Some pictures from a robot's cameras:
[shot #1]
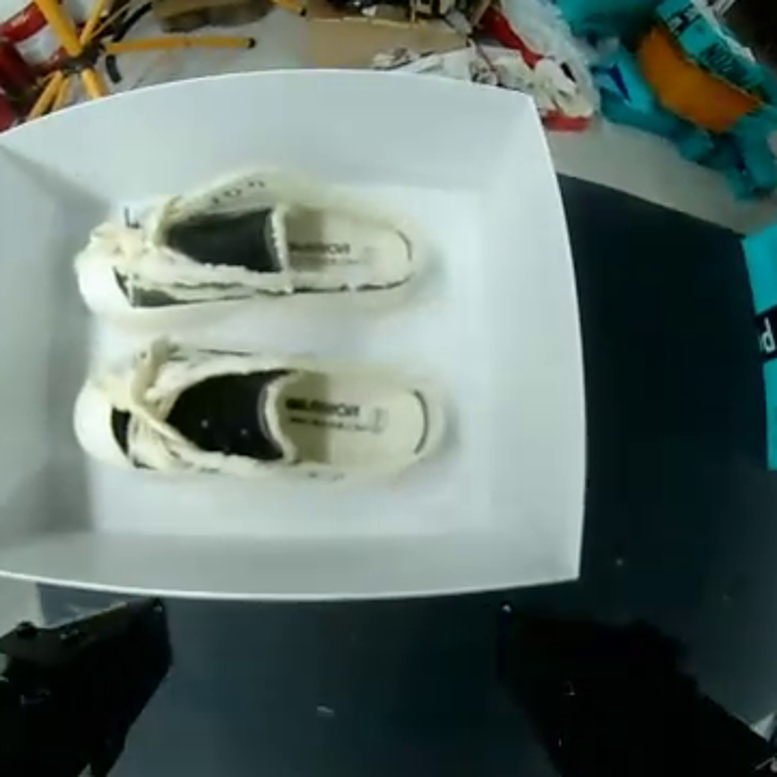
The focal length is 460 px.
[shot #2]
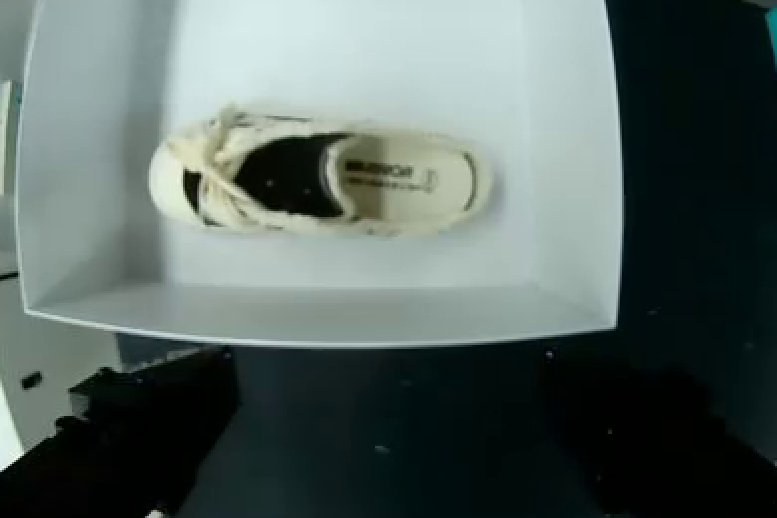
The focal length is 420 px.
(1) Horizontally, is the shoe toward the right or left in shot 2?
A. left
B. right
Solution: A. left
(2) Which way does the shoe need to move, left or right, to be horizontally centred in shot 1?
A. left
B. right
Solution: B. right
